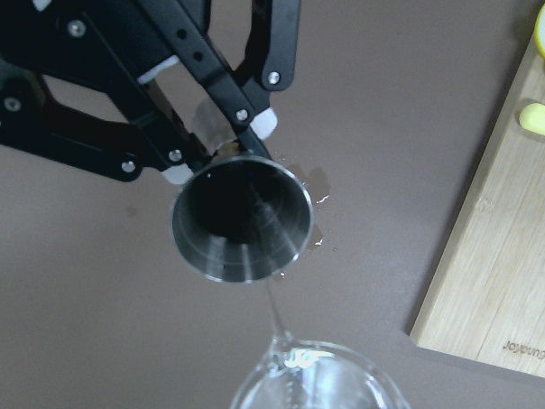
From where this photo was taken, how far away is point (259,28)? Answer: I'd estimate 156 mm.
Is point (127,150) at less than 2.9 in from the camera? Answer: No.
